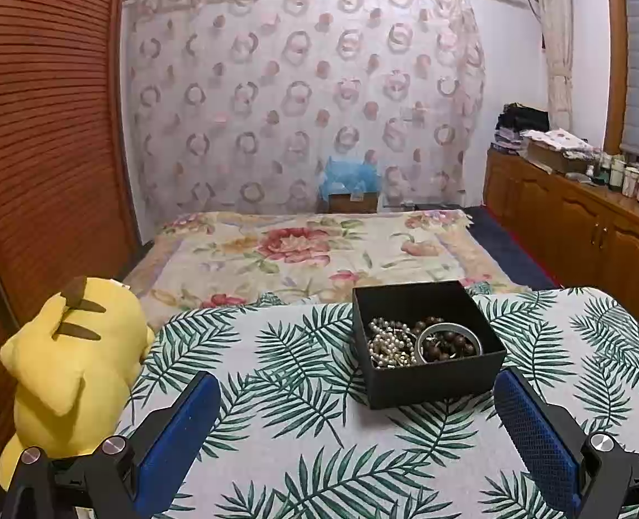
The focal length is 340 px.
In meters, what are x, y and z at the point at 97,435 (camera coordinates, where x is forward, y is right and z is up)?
(0.411, -0.369, -0.272)

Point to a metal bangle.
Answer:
(449, 340)

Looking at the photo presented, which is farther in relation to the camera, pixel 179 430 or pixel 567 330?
pixel 567 330

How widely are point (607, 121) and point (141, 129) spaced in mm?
2847

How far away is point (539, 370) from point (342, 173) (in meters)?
1.92

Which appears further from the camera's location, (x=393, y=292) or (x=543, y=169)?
(x=543, y=169)

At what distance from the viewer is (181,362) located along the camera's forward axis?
1.154ft

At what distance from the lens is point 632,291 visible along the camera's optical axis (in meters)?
0.97

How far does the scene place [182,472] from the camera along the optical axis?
74 mm

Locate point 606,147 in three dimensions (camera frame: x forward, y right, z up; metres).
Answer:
(1.389, 1.637, 0.692)

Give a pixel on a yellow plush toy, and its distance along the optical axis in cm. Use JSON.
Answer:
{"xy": [75, 365], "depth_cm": 43.3}

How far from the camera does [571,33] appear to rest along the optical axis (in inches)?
54.50

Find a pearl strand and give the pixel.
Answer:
[390,343]

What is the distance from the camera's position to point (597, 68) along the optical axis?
1300mm

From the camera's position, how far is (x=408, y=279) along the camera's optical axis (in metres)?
1.02

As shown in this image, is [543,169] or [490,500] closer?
[490,500]

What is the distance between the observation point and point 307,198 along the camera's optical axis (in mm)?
2202

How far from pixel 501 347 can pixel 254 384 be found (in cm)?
24.2

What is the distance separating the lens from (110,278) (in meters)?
1.05

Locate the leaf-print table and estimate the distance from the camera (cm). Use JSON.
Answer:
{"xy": [337, 509], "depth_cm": 20.5}

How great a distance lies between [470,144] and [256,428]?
231.2cm
